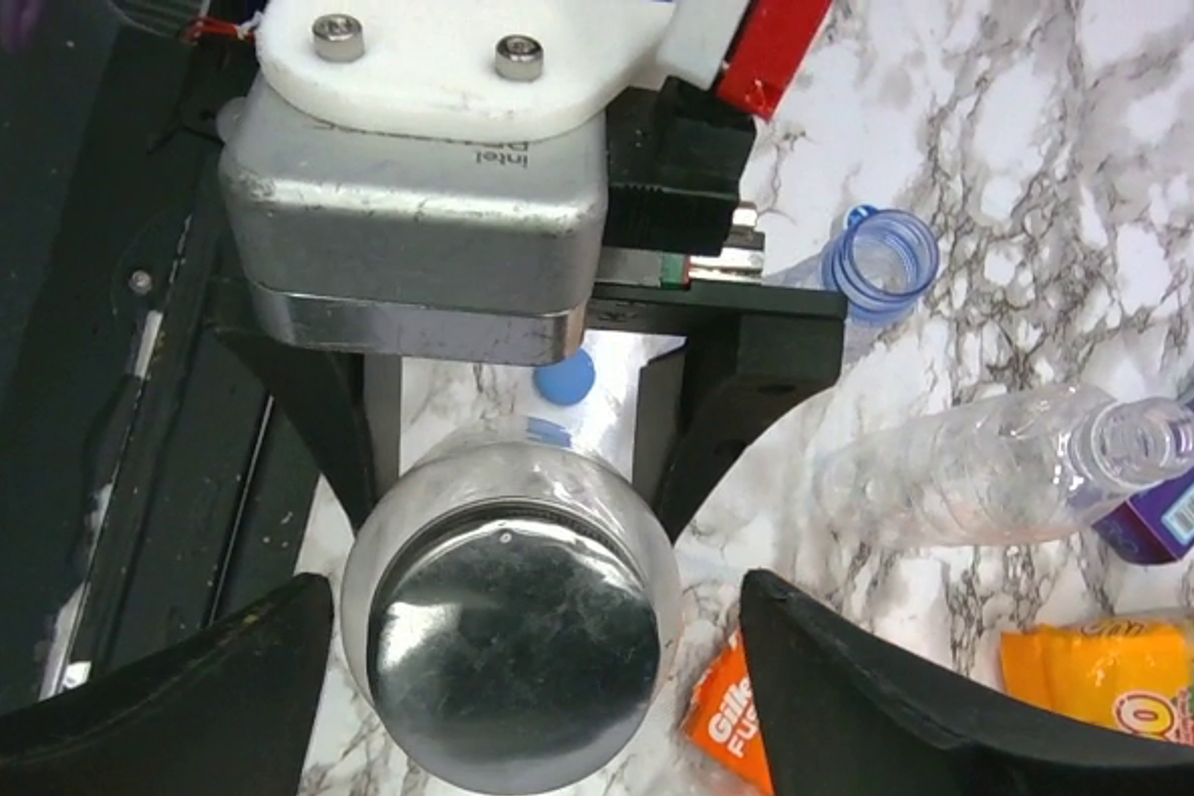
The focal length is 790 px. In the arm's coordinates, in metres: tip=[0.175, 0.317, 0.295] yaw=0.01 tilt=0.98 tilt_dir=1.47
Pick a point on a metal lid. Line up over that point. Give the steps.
Metal lid: at (512, 629)
Where the gripper would land: (532, 592)
Offset right in the picture ≈ -0.005 m
Offset up in the picture ≈ -0.006 m
Picture right, in the arm's axes = (cos(yaw), sin(yaw)) = (cos(0.01), sin(0.01)) = (1.000, 0.010)
Picture up, in the arm's axes = (-sin(yaw), cos(yaw)) = (-0.010, 1.000)
Move = offset right × picture right + offset up × picture up = -0.005 × (1.000, 0.010) + (-0.006) × (-0.010, 1.000) = (-0.005, -0.006) m
Target = tip + move = (0.175, 0.317) + (-0.005, -0.006) = (0.170, 0.311) m
Distance to move = √((-0.005)² + (-0.006)²) = 0.008 m
Lined up already (within 0.02 m)? 0.008 < 0.02, so yes
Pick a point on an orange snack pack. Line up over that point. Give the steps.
Orange snack pack: at (717, 724)
Where the gripper would land: (532, 592)
Offset right in the picture ≈ 0.125 m
Offset up in the picture ≈ -0.079 m
Picture right, in the arm's axes = (cos(yaw), sin(yaw)) = (cos(0.01), sin(0.01)) = (1.000, 0.010)
Picture up, in the arm's axes = (-sin(yaw), cos(yaw)) = (-0.010, 1.000)
Move = offset right × picture right + offset up × picture up = 0.125 × (1.000, 0.010) + (-0.079) × (-0.010, 1.000) = (0.126, -0.078) m
Target = tip + move = (0.175, 0.317) + (0.126, -0.078) = (0.301, 0.239) m
Distance to move = √(0.126² + (-0.078)²) = 0.148 m
Lined up already (within 0.02 m)? 0.148 ≥ 0.02, so no
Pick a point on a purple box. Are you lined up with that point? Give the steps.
Purple box: at (1156, 524)
Where the gripper would land: (532, 592)
Offset right in the picture ≈ 0.378 m
Offset up in the picture ≈ 0.023 m
Picture right, in the arm's axes = (cos(yaw), sin(yaw)) = (cos(0.01), sin(0.01)) = (1.000, 0.010)
Picture up, in the arm's axes = (-sin(yaw), cos(yaw)) = (-0.010, 1.000)
Move = offset right × picture right + offset up × picture up = 0.378 × (1.000, 0.010) + 0.023 × (-0.010, 1.000) = (0.378, 0.027) m
Target = tip + move = (0.175, 0.317) + (0.378, 0.027) = (0.553, 0.344) m
Distance to move = √(0.378² + 0.027²) = 0.379 m
Lined up (within 0.02 m)? 0.379 ≥ 0.02, so no
